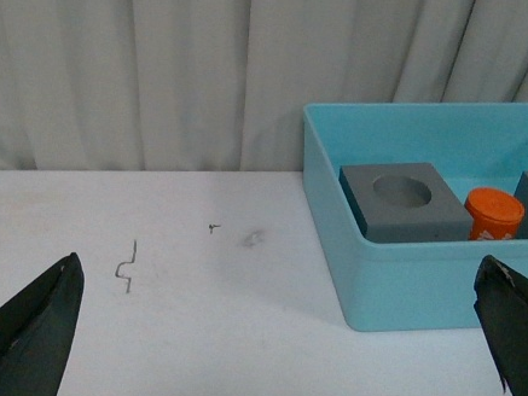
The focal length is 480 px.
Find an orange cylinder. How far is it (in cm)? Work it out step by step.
Location: (495, 211)
Edges: (470, 213), (523, 213)
Span in pixels = 523 − 470 = 53 px
Physical span ≈ 4.3 cm
Distance from the camera = focal length × physical span / span in pixels = 480 × 4.3 / 53 = 38.9 cm
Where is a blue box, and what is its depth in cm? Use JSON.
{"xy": [393, 285], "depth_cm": 35.8}
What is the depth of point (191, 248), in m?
0.48
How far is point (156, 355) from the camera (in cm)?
37.5
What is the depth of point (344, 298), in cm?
40.6
